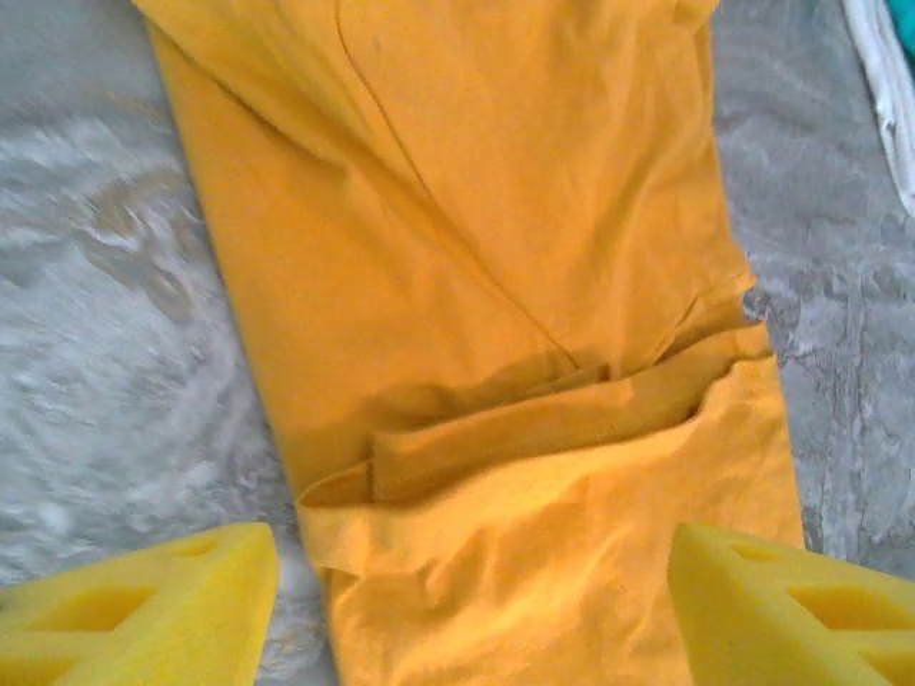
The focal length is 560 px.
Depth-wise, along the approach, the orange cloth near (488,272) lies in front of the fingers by 5.6 inches.
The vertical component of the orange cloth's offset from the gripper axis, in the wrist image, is 0.1 inches up.
